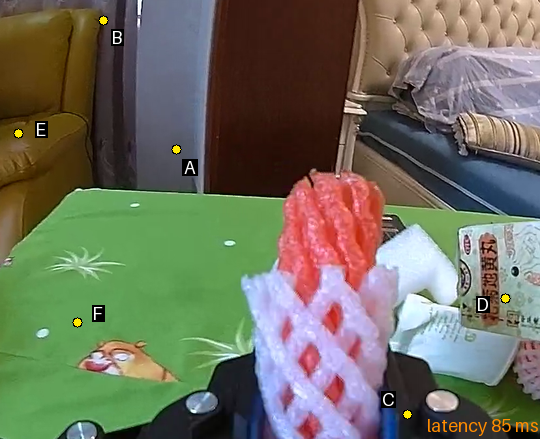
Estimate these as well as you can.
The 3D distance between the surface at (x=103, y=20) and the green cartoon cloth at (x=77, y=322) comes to 1.57 m.
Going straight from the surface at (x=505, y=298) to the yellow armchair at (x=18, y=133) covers 1.17 m.
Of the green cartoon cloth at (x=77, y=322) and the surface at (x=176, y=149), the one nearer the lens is the green cartoon cloth at (x=77, y=322).
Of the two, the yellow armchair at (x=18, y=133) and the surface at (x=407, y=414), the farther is the yellow armchair at (x=18, y=133).
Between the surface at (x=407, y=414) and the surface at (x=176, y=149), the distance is 1.62 m.
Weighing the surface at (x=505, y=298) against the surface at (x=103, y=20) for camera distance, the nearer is the surface at (x=505, y=298).
